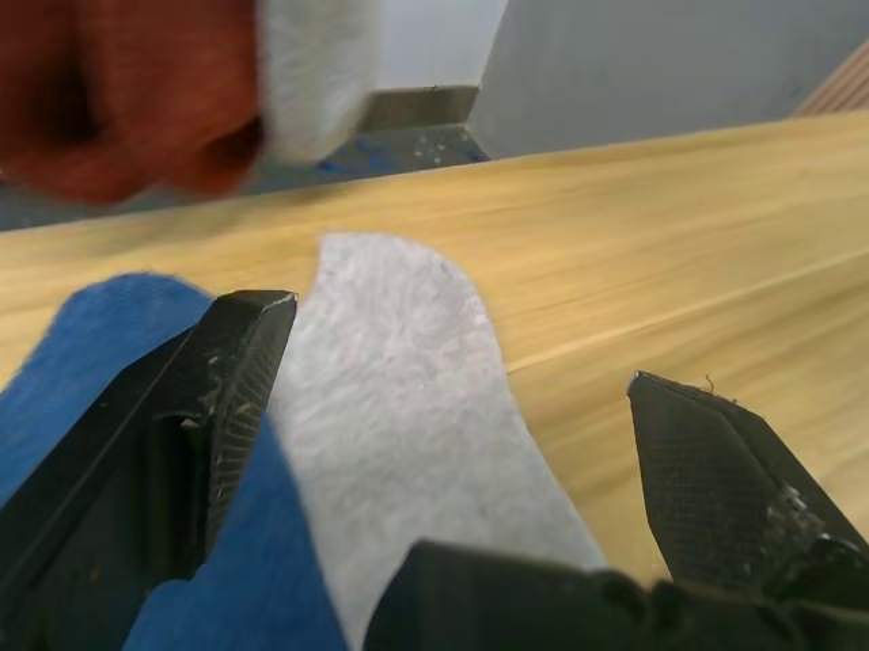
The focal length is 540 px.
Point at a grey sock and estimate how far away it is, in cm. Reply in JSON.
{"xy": [409, 441], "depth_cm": 16.8}
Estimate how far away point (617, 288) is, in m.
0.216
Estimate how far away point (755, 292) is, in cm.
21.8
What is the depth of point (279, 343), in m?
0.092
